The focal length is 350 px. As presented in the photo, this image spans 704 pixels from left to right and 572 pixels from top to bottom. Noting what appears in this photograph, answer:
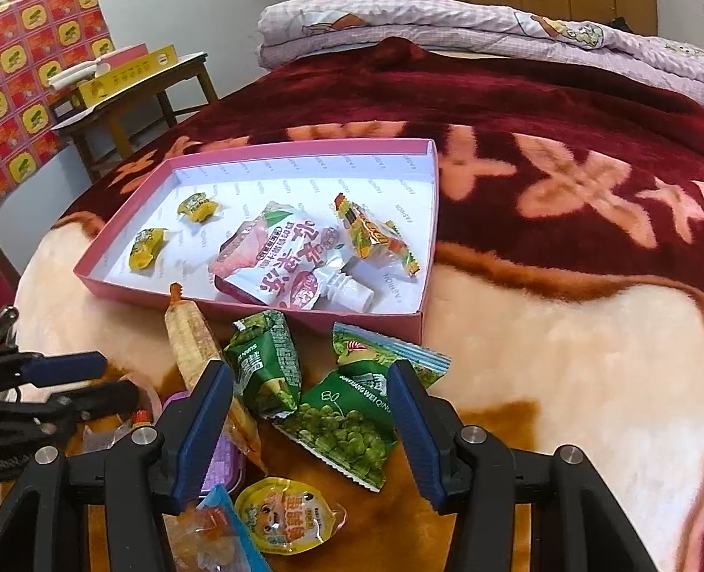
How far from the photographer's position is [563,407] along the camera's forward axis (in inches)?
5.88

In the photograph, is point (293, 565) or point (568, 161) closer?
point (293, 565)

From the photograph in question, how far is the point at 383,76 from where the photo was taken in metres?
0.548

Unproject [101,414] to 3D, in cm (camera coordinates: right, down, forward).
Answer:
(-12.7, 6.9, 13.8)

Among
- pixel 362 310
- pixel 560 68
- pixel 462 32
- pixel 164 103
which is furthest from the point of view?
pixel 164 103

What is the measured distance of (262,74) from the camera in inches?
85.41

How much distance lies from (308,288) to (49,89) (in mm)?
1553

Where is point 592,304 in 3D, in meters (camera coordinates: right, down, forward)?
(0.150, 0.012, 0.181)

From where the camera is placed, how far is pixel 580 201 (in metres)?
0.246

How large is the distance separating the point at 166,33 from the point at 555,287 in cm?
207.6

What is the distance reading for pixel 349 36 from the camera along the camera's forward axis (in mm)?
870

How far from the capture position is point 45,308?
0.874 feet

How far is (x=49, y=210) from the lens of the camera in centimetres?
99.1

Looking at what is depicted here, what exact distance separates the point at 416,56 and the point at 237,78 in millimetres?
1810

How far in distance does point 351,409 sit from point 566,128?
0.429 m

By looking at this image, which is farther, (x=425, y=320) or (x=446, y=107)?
(x=446, y=107)

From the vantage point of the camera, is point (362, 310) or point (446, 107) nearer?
point (362, 310)

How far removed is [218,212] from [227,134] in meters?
0.211

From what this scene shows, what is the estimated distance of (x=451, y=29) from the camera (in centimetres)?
77.3

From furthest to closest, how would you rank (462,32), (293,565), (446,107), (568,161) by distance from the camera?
(462,32) > (446,107) > (568,161) > (293,565)

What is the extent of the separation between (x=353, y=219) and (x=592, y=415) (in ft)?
0.575

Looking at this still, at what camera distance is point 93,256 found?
25.1cm

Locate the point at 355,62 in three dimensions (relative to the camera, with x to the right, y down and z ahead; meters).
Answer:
(0.021, -0.497, 0.669)
